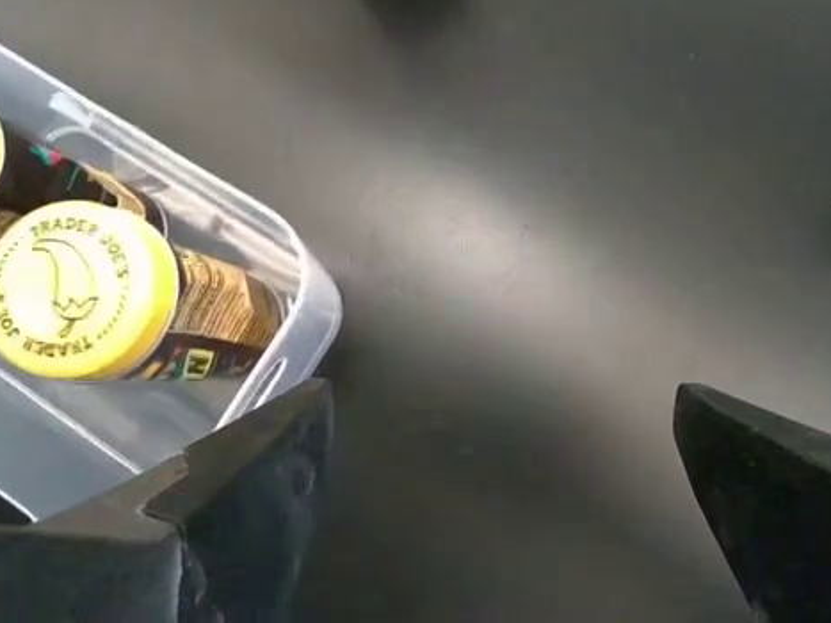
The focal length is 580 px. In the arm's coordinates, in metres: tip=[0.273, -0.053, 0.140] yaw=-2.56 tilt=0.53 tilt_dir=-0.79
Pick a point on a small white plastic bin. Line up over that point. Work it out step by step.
Small white plastic bin: pixel (56, 438)
Where the gripper would land: (514, 400)
Gap right in the picture ≈ -0.201 m
Gap up in the picture ≈ -0.018 m
Picture right, in the arm's axes = (cos(yaw), sin(yaw)) = (cos(-2.56), sin(-2.56)) = (-0.836, -0.549)
Picture up, in the arm's axes = (-sin(yaw), cos(yaw)) = (0.549, -0.836)
Move = gap right × picture right + gap up × picture up = -0.201 × (-0.836, -0.549) + (-0.018) × (0.549, -0.836) = (0.158, 0.125) m
New position = tip + move = (0.273, -0.053) + (0.158, 0.125) = (0.431, 0.072) m
Distance to move = √(0.158² + 0.125²) = 0.201 m
Already lined up (within 0.02 m)? 0.201 ≥ 0.02, so no
